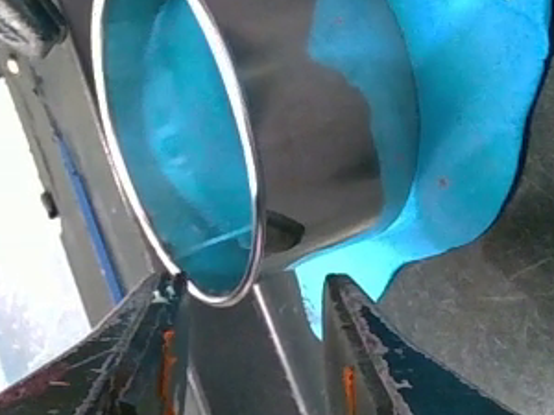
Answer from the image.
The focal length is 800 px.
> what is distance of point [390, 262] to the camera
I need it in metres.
0.170 metres
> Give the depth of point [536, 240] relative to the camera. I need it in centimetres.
13.5 centimetres
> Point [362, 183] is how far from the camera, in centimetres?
14.4 centimetres
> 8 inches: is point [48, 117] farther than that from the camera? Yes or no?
Yes
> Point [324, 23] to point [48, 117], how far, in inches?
10.0 inches
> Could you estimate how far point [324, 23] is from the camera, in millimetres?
137 millimetres
